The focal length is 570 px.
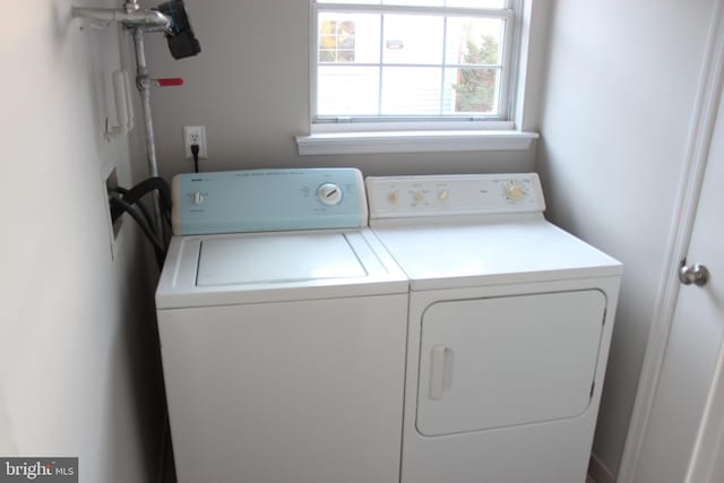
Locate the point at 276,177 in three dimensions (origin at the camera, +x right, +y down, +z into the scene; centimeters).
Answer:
(-29, -22, 196)

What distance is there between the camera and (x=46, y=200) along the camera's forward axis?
0.96 m

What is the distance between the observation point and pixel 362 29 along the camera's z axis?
7.13 ft

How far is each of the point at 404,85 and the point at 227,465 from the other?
5.01ft

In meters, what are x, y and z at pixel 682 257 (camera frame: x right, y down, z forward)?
(0.90, 0.04, 1.59)

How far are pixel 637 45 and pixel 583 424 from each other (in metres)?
1.19

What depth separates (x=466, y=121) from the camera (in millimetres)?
2332

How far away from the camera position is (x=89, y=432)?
1118 mm

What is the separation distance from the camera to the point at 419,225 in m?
2.00

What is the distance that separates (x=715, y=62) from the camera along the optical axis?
1.45m

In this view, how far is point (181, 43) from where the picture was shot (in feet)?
5.42

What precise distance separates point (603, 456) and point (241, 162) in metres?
1.66

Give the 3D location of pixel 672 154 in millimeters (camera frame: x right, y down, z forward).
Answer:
(882, -248, 1609)

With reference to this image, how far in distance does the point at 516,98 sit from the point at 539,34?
26 cm

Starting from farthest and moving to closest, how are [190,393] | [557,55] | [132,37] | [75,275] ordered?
[557,55]
[132,37]
[190,393]
[75,275]

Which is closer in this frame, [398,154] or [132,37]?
[132,37]

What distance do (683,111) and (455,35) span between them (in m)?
0.98

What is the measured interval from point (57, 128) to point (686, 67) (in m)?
1.56

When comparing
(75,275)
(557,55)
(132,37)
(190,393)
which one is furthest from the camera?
(557,55)

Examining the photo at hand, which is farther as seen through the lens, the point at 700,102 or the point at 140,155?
the point at 140,155

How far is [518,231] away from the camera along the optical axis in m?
1.97

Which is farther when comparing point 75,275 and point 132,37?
point 132,37

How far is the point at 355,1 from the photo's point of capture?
2.13m
